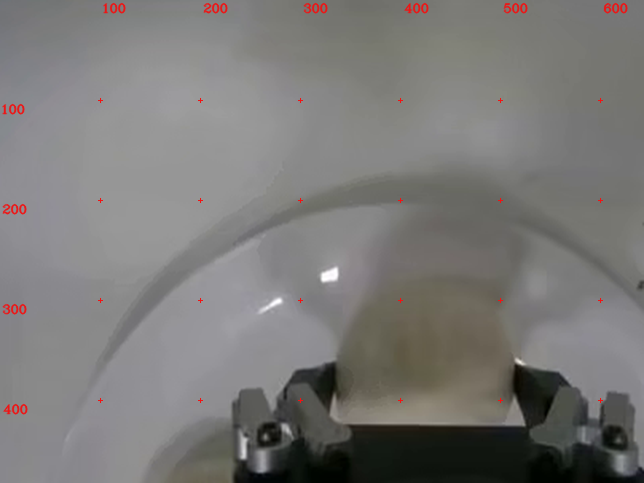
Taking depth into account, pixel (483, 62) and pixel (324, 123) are four inches apart.
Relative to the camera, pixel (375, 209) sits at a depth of ten inches.
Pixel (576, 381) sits ten inches from the camera.
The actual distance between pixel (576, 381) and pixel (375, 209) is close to five inches.
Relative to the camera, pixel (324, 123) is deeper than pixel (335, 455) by six inches.
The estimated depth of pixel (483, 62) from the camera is eleven inches.
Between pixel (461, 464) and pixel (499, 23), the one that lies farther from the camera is pixel (499, 23).
